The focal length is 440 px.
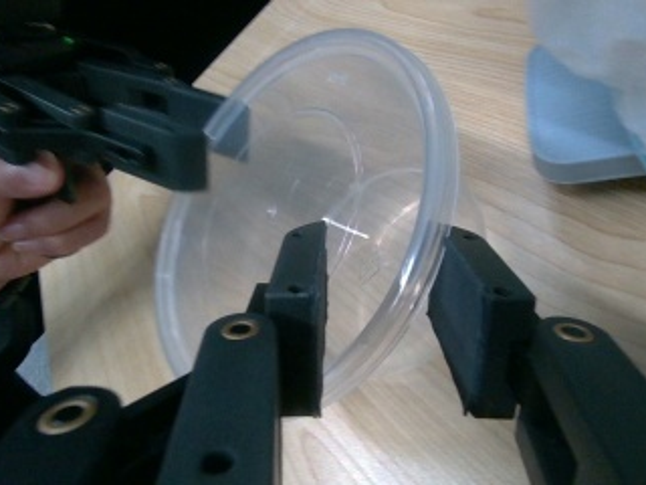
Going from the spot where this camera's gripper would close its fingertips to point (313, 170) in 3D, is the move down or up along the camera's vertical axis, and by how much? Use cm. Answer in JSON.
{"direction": "up", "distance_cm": 3.7}

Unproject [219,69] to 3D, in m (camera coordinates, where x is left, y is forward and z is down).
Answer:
(0.102, 0.435, -0.171)

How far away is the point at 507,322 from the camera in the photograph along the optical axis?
2.76 inches

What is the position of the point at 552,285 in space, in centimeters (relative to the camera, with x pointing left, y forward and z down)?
(-7.9, 14.8, 1.5)

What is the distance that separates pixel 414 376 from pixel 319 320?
98 mm

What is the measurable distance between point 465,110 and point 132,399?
0.234m

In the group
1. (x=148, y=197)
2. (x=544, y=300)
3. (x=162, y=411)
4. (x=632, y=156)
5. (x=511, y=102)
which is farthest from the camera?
(x=148, y=197)

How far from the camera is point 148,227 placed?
13.45 inches

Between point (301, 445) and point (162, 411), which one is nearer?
point (162, 411)

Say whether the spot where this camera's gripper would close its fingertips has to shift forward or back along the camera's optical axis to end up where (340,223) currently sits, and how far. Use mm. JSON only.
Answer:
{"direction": "forward", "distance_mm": 67}

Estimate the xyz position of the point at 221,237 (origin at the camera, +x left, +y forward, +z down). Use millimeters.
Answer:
(41, 177, -2)

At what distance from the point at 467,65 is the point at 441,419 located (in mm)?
180

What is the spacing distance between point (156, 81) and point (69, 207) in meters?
0.079

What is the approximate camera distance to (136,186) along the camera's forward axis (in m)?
0.395

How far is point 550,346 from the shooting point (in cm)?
6.3

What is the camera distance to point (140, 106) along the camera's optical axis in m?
0.203

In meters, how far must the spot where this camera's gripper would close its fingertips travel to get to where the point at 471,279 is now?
0.038

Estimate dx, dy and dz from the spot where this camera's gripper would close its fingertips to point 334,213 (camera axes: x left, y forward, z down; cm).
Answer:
(0.8, 6.7, -2.0)

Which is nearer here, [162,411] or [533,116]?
[162,411]

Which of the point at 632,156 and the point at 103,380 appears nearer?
the point at 632,156

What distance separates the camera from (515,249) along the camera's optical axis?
0.163 metres

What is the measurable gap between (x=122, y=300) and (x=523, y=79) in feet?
0.919

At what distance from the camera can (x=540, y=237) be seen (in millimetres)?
160

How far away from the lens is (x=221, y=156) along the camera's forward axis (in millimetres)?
178

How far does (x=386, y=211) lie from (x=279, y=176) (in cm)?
4.5

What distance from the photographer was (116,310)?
30.3 centimetres

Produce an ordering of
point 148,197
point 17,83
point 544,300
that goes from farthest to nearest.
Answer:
point 148,197 > point 17,83 > point 544,300
